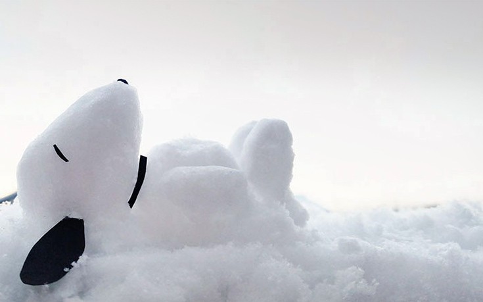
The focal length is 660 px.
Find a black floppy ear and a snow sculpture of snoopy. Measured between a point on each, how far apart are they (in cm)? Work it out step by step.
Black floppy ear: pixel (54, 252), depth ≈ 47.7 cm
Snow sculpture of snoopy: pixel (80, 179), depth ≈ 50.9 cm
Offset across the image ≈ 5.2 cm
Depth offset = 50.9 − 47.7 = 3.2 cm
Straight-line distance = √(offset across the image² + depth offset²) = √(5.2² + 3.2²) = 6.1 cm
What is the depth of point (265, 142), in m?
0.564
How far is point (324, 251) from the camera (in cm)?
50.7
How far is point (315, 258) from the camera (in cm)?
49.9
